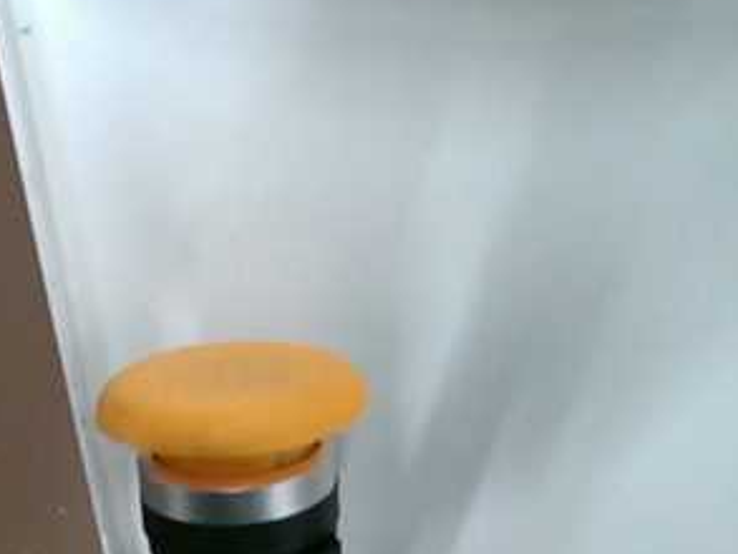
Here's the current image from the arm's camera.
When you look at this photo, can you tell me which of the two, the yellow button at (232, 459) or the spot at pixel (356, 464), is positioned farther away from the camera that took it?

spot at pixel (356, 464)

So how far is the spot at pixel (462, 351) from the yellow button at (232, 459), in metres? Just the number.

0.092

Using depth, how far is the spot at pixel (542, 122) from the spot at pixel (152, 124), in metres? Just the number.

0.080

Find the distance between the spot at pixel (542, 122) and the camera. [metres] Just the number.

0.210

For this image, determine the depth of the spot at pixel (132, 200). [metres] Just the number.

0.203

which of the spot at pixel (253, 477) and the spot at pixel (152, 124) does the camera see from farther away

spot at pixel (152, 124)

Is the spot at pixel (462, 351) at less than 0.49m from the camera?

Yes.

If I drew a straight line from the spot at pixel (356, 464) to the spot at pixel (132, 200), how long would it be, in metres? Just the number.

0.077

